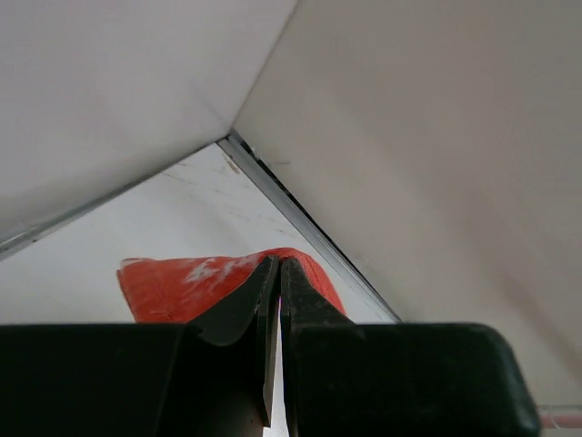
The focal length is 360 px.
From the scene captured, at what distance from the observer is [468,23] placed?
391mm

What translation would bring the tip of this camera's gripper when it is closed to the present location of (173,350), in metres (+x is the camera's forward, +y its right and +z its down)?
(-0.117, -0.005, -0.005)

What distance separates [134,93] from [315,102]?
0.873 ft

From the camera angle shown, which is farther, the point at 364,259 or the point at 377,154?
the point at 364,259

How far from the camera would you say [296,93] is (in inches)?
21.68

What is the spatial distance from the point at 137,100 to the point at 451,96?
14.74 inches

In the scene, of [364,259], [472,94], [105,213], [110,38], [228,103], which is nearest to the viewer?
[110,38]

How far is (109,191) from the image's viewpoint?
516 millimetres

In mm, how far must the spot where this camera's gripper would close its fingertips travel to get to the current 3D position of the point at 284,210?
512

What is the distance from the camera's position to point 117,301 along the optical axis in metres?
0.445

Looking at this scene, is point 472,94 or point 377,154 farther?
point 377,154

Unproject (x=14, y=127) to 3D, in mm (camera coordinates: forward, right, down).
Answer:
(300, -238, -82)

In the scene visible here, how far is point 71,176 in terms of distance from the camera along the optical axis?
424 millimetres

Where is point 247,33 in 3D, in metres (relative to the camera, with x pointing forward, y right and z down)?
(0.442, -0.057, -0.238)

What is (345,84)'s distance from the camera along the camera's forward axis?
50.4 centimetres

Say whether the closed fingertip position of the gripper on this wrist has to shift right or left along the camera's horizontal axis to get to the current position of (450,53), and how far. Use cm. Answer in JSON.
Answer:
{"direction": "right", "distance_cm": 19.1}

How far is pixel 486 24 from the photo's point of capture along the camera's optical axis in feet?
1.259

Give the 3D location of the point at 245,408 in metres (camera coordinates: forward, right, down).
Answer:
(0.067, -0.009, 0.035)

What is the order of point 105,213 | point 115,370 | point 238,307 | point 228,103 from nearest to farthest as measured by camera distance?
point 115,370, point 238,307, point 105,213, point 228,103

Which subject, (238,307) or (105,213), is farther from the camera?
(105,213)

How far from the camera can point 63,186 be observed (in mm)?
430

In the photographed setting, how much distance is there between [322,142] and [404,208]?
168mm

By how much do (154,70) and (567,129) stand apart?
46.0cm

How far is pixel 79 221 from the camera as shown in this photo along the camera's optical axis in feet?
1.527

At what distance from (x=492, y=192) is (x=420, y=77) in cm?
18.2

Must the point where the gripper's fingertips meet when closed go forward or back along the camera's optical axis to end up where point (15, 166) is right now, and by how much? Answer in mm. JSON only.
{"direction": "forward", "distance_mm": 191}

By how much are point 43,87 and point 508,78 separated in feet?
1.529
